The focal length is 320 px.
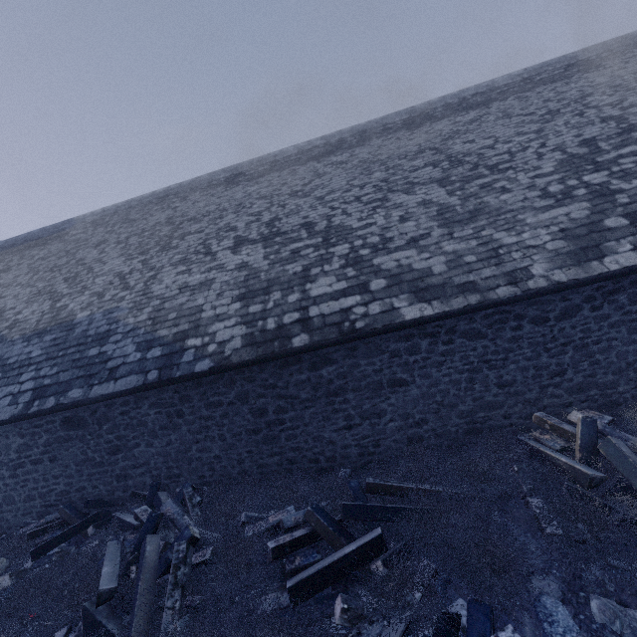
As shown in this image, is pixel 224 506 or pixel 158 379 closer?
pixel 224 506

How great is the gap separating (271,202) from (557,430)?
905 centimetres

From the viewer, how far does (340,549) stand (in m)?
4.27

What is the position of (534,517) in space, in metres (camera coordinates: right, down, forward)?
(2.96, 2.72, 4.36)

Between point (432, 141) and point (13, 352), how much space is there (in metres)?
13.3

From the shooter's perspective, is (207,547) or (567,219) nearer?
(207,547)

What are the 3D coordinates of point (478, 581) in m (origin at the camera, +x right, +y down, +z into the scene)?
(1.76, 2.90, 3.51)

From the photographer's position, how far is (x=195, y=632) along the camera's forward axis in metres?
3.78

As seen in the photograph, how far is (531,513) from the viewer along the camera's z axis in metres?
4.42

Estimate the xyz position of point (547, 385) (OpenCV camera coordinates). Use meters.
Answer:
(4.22, 1.24, 5.86)

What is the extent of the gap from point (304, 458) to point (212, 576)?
2.53 meters

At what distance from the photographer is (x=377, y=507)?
470 cm

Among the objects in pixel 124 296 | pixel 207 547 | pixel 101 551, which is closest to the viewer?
pixel 207 547

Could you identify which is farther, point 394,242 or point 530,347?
point 394,242

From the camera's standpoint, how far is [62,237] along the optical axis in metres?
12.4

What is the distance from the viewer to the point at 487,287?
5.75 metres

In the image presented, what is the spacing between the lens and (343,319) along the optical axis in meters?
6.16

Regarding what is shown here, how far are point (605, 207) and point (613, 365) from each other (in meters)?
3.05

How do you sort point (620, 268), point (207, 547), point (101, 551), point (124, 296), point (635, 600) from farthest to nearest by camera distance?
point (124, 296)
point (101, 551)
point (620, 268)
point (207, 547)
point (635, 600)

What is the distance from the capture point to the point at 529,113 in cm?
928

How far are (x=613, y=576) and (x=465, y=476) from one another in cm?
190

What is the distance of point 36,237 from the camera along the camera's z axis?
13.1 meters

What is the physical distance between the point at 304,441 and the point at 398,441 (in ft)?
6.20
